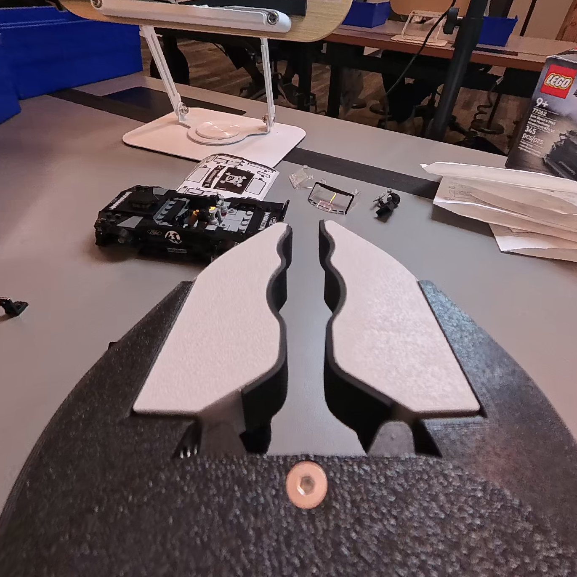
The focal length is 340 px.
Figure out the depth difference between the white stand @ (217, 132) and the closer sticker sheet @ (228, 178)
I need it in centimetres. 9.4 cm
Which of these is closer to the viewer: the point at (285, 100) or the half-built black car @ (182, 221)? The half-built black car @ (182, 221)
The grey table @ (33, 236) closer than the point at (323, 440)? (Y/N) N
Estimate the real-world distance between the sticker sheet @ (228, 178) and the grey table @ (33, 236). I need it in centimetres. 18.6 cm
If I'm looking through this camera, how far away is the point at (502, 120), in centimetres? 263.2 cm
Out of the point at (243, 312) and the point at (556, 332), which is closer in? The point at (243, 312)
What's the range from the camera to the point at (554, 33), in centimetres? 289.3 cm
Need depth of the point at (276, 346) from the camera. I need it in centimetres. 7.8 cm
